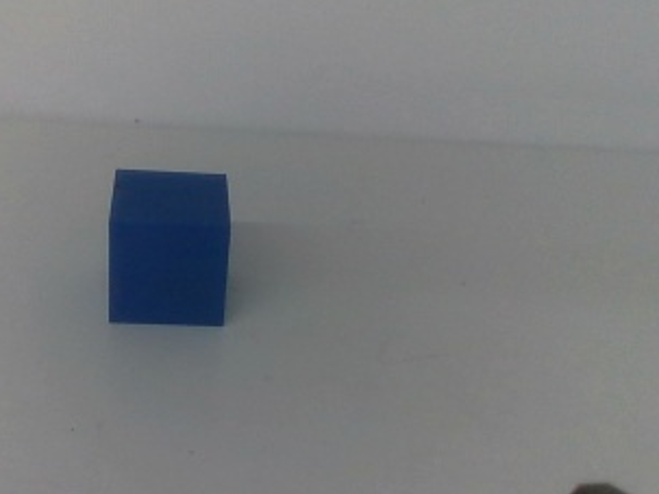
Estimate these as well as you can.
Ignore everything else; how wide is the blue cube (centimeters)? 5.0
